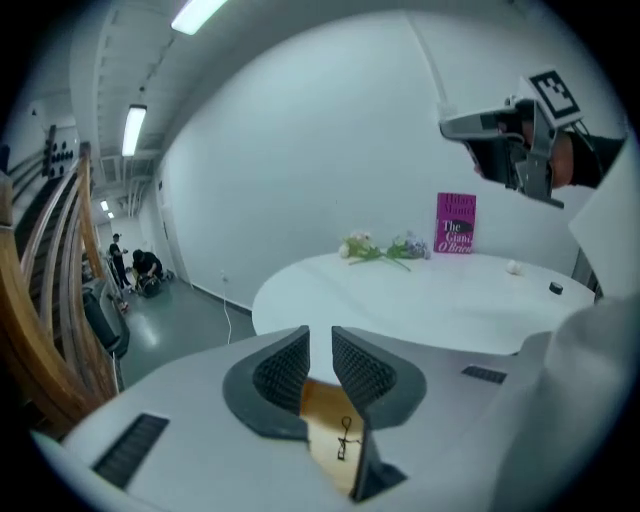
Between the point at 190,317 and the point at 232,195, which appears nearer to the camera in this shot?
the point at 232,195

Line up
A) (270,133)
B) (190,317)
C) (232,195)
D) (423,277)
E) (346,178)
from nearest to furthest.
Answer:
(423,277)
(346,178)
(270,133)
(232,195)
(190,317)

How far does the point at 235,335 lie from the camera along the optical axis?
1152mm

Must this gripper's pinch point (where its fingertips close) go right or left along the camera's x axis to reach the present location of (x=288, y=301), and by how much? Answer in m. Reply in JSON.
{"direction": "left", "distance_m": 0.083}

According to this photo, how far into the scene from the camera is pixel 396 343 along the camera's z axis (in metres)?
0.07

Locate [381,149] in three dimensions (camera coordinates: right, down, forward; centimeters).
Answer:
(26.5, -45.5, 54.3)

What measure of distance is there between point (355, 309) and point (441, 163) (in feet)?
2.18

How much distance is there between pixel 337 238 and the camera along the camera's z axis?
2.500 ft

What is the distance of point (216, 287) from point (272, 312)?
1712 mm

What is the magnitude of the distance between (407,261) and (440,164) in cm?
43.3

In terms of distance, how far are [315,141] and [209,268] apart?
1.69 metres

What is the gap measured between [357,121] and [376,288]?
71.0 cm

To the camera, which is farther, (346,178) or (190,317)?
(190,317)

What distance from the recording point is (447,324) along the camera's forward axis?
21.2 centimetres

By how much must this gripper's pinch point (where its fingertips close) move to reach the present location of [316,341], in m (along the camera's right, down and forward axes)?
(-0.014, 0.091, 0.121)

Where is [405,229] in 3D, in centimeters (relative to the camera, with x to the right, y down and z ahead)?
(37.8, -11.3, 60.8)

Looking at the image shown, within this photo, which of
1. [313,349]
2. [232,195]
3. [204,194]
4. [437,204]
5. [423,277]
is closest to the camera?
[313,349]

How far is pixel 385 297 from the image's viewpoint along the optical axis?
1.065ft

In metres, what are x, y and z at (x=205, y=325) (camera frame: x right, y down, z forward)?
(-1.193, 0.737, 1.264)

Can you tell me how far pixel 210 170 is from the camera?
3.417ft

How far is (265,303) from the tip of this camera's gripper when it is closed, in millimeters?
281

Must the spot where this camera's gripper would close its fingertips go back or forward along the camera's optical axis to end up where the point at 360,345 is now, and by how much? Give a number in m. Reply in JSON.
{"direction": "back", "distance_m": 0.034}

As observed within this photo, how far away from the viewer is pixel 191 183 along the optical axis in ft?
4.06

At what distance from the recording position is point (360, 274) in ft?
1.46

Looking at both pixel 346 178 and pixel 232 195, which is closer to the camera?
pixel 346 178

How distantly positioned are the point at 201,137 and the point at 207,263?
1.33 metres

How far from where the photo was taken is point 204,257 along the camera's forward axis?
149.1 cm
